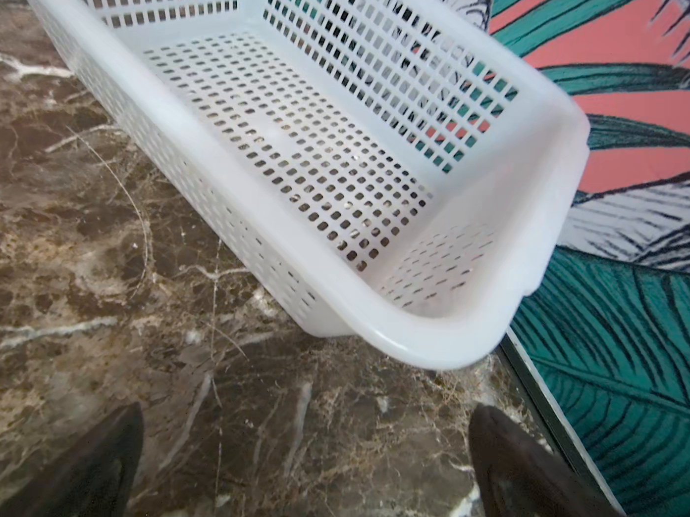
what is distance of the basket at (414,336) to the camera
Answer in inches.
4.1 inches.
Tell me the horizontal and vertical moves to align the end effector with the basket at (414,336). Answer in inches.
1.4 inches to the right / 0.5 inches up.
